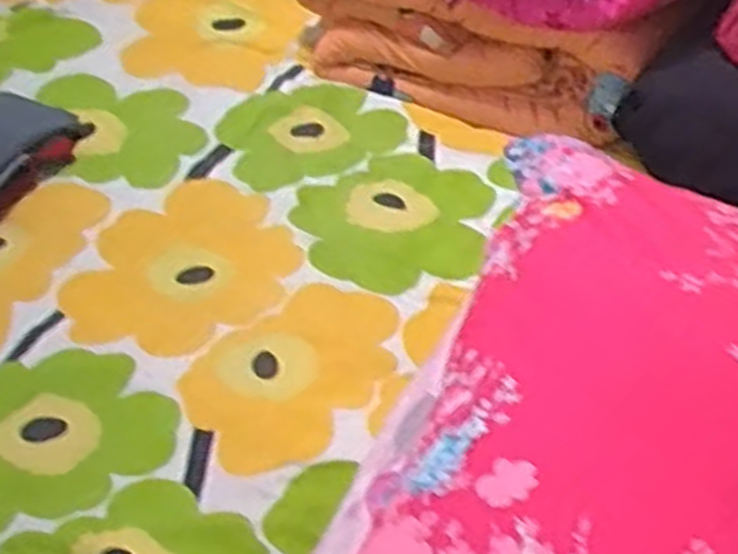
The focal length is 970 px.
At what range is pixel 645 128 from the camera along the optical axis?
1.251 m

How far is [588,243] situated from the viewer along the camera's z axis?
862 mm

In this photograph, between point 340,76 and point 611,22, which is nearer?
point 611,22

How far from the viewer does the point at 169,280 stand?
4.110ft

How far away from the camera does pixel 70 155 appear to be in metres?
1.443

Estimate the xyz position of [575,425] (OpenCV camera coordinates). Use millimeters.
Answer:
(155, 111, 737)

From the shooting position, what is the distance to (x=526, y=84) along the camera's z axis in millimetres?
1400

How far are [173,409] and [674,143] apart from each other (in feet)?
2.275

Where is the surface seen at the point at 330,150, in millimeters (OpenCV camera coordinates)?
(-56, -185, 1422)

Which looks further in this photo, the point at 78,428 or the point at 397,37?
the point at 397,37

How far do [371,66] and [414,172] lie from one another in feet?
0.770

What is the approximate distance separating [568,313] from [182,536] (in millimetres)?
462

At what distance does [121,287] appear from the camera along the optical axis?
49.37 inches

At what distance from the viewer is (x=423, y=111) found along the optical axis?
1453 millimetres

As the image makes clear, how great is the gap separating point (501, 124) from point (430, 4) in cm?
20.2

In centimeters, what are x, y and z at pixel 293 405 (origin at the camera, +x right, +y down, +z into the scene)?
(-8.6, 14.7, 111.3)

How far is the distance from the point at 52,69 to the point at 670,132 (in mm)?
982

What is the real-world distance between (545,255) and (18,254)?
0.757m

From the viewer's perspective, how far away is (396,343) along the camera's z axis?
1140 millimetres

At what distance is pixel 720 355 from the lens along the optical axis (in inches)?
29.55

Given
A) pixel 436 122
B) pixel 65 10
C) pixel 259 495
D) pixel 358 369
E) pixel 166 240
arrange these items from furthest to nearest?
pixel 65 10
pixel 436 122
pixel 166 240
pixel 358 369
pixel 259 495

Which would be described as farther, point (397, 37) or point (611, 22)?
point (397, 37)

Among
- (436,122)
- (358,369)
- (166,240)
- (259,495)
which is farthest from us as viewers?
(436,122)
